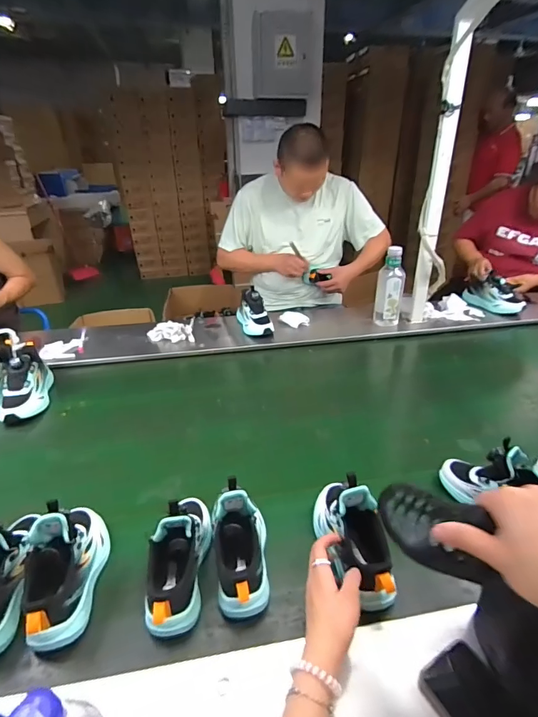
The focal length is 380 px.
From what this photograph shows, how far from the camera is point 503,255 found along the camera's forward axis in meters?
1.936

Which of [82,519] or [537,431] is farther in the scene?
[537,431]

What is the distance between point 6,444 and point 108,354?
0.408 m

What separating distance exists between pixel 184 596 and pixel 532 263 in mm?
2082

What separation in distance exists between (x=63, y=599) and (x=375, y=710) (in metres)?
0.390

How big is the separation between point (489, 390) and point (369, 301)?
1.732 feet

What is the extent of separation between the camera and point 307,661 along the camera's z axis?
1.366 ft

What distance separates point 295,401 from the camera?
3.193 ft

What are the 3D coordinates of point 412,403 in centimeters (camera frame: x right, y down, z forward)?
(48.9, 15.2, 130.8)

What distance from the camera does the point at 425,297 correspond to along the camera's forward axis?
1.302m

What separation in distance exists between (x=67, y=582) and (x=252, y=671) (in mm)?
253

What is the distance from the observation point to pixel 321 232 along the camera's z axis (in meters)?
1.583

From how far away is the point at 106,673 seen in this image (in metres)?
0.468

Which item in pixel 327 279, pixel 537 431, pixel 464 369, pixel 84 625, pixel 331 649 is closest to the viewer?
pixel 331 649

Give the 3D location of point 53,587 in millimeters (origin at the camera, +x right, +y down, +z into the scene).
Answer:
(-272, 289, 484)

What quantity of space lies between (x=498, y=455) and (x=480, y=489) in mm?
65

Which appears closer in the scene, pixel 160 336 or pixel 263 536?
pixel 263 536

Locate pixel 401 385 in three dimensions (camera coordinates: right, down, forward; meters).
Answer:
(0.463, 0.093, 1.344)

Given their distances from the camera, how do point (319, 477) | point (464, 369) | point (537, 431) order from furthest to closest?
point (464, 369) → point (537, 431) → point (319, 477)

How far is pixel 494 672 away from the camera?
1.452 ft

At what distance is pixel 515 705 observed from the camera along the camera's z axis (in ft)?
1.389

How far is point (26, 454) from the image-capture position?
0.814 meters
